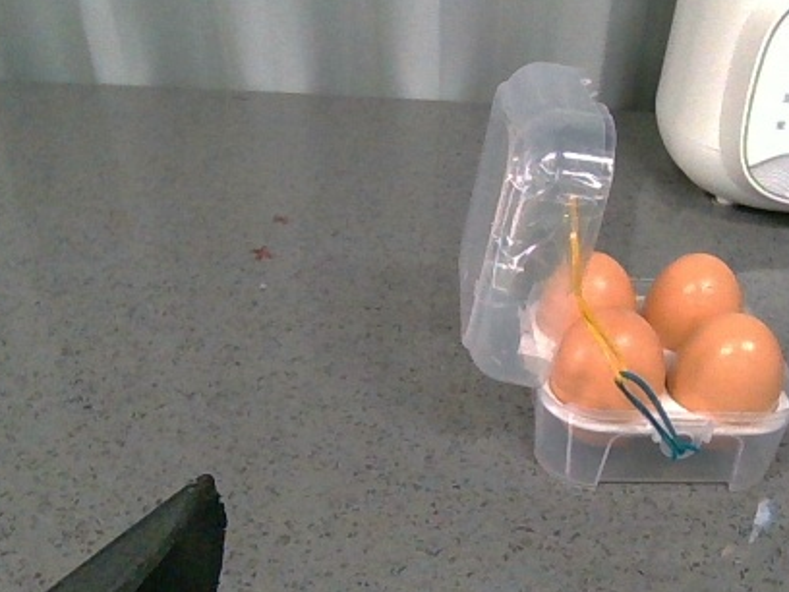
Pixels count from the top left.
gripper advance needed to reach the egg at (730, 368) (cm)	15.7
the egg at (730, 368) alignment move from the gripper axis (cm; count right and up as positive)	8.5, -7.7
